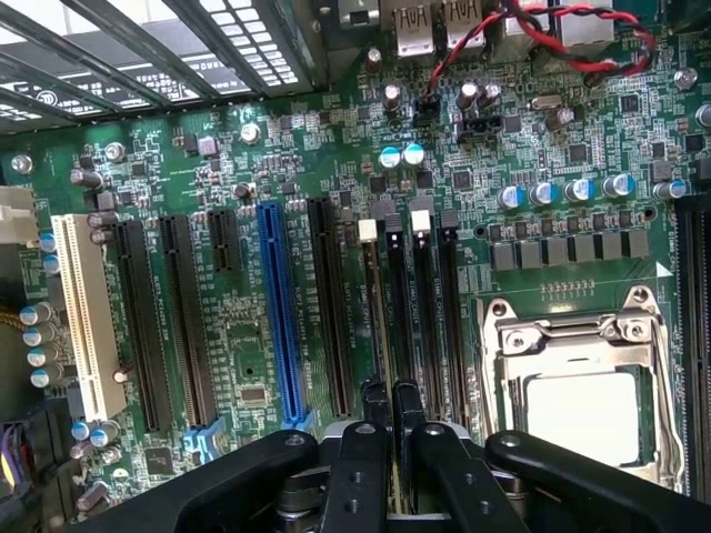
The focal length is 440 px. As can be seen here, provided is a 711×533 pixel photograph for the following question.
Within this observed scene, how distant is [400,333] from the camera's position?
17.8cm

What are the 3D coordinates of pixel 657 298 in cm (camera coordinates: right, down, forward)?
(12.1, 1.1, 17.3)

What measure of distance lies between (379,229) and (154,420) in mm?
124

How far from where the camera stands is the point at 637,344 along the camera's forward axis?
171 mm

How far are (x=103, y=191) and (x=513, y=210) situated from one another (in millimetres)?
170

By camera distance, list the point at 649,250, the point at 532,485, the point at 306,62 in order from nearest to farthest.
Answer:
the point at 532,485 < the point at 306,62 < the point at 649,250

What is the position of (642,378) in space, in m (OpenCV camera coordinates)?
(0.114, 0.042, 0.172)

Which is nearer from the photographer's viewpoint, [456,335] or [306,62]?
[306,62]

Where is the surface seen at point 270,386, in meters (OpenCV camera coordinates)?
(-0.036, 0.050, 0.188)

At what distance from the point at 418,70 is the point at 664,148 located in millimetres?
100

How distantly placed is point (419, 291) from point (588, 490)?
102 mm

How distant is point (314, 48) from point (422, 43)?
0.129 ft

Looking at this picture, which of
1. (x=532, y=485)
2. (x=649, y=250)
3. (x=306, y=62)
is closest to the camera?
(x=532, y=485)

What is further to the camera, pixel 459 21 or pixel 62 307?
pixel 62 307

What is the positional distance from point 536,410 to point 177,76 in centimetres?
18.2

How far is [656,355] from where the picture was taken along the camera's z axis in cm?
17.1

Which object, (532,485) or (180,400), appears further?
(180,400)

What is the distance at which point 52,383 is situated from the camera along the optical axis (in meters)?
0.192

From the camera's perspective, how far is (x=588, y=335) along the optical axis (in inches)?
6.80

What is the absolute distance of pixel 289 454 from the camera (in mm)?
94

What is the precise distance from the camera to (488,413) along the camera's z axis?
0.586 feet

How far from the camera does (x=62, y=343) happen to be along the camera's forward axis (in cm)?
19.0

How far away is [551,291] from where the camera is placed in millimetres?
175
